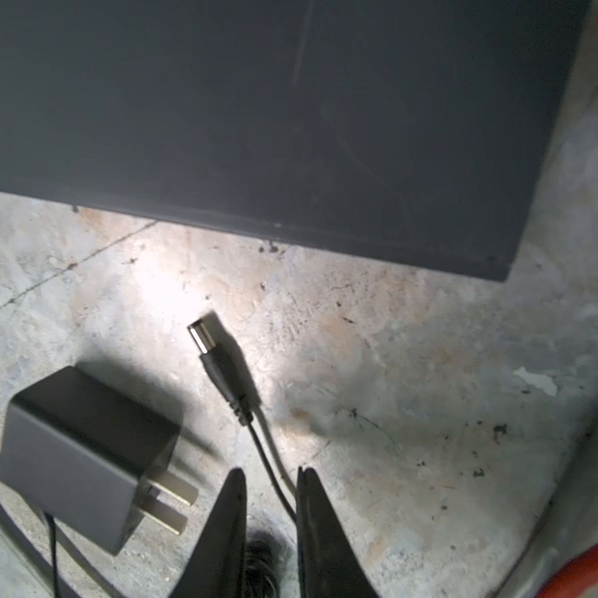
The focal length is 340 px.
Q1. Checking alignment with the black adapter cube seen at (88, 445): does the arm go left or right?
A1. Left, I think.

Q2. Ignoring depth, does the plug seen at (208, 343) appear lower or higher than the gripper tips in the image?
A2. In the image, the plug seen at (208, 343) appears higher than the gripper tips.

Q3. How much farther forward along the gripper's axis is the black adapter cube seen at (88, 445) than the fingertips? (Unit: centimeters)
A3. 1.2 centimeters in the pointing direction.

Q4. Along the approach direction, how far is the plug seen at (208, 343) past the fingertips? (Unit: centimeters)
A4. Something like 3.0 centimeters.

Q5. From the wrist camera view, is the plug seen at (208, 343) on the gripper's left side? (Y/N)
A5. Y.

